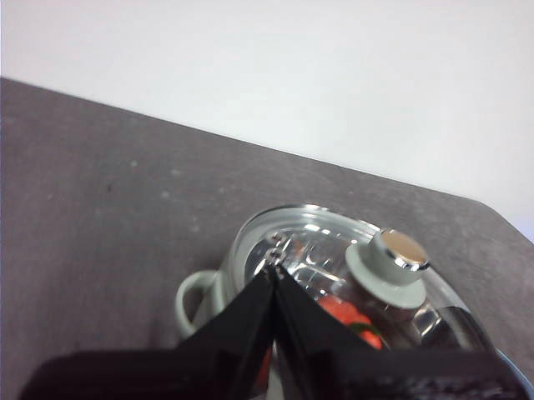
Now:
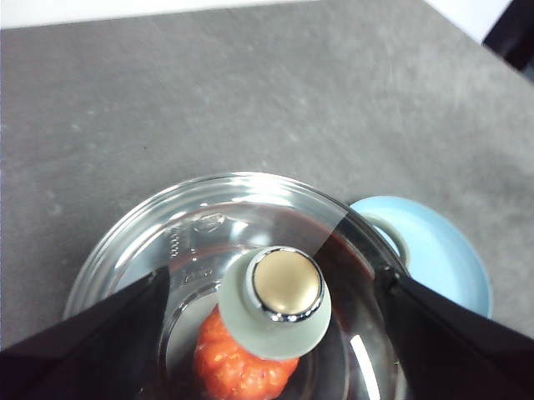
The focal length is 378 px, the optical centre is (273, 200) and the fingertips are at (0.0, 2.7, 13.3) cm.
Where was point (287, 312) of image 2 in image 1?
[409, 262]
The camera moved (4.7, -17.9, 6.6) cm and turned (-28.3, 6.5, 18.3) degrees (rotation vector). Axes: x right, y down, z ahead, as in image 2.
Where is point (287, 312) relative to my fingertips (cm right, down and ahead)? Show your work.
Match in image 1: (409, 262)
Lens distortion: small
Without the rotation = (409, 262) rotated by (28.3, -6.5, -18.3) degrees = (352, 32)
Parallax in y = 32 - 312 = -280 px
Pixels from centre = 32 - 200 = -168 px
Depth = (focal length * move down - pixels from centre * move ahead) / parallax = (378 * (-17.9) - (-168) * 6.6) / (-280) = (-6766.2 - (-1108.8)) / (-280) = -5657.4 / (-280) = 20.2 cm
Right of the camera = (x - centre x) * depth / focal length = (287 - 273) * 20.2 / 378 = 0.7 cm
Down from the camera = (y - centre y) * depth / focal length = (312 - 200) * 20.2 / 378 = 6.0 cm
Offset = (right, down, depth) - fingertips = (0.7, 6.0, 20.2) - (0.0, 2.7, 13.3) = (0.7, 3.3, 6.9) cm
Between the fingers? no
